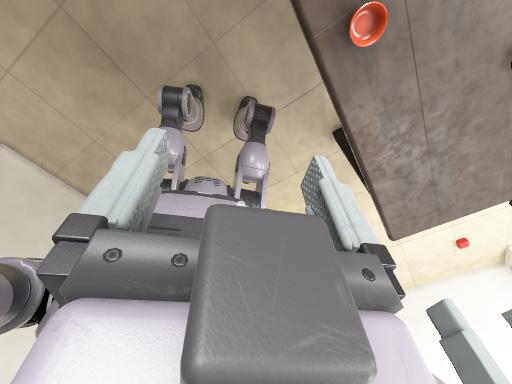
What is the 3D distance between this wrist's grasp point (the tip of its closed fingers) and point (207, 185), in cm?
58.2

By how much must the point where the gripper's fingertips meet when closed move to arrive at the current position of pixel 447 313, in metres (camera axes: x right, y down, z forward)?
(0.196, 0.139, 0.066)

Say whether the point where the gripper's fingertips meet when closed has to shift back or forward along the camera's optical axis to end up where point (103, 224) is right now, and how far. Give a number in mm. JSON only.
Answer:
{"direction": "back", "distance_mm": 76}

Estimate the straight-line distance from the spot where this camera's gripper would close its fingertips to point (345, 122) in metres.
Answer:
0.479

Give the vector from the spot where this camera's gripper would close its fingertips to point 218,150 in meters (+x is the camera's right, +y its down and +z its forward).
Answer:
(-0.226, -0.240, 1.292)

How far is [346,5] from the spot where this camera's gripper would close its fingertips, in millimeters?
432

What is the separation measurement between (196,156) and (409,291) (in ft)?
9.848

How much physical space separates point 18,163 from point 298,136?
5.540 ft

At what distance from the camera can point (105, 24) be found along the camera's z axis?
1.010 metres

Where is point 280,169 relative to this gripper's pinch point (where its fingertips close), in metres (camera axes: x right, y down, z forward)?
(0.178, -0.132, 1.411)

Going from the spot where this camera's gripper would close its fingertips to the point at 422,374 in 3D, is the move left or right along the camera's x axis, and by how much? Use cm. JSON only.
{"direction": "right", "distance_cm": 5.1}

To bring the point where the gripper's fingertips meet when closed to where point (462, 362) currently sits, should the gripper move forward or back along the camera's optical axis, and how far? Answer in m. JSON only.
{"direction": "forward", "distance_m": 0.046}

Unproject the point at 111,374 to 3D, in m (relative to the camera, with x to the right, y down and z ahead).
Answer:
(-0.028, 0.035, 0.044)

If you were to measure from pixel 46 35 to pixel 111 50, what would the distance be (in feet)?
0.875

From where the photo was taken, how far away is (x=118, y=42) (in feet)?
3.462

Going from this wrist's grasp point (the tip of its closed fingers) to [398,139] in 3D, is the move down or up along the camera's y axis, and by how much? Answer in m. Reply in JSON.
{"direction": "up", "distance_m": 0.113}

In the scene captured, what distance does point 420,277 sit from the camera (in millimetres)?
2670

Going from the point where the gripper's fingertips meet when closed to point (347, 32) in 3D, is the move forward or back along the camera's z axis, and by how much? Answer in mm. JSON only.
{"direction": "forward", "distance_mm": 276}

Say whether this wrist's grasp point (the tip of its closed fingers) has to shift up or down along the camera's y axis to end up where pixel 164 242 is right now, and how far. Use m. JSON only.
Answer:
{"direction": "down", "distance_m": 0.037}

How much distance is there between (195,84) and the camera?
1188 millimetres
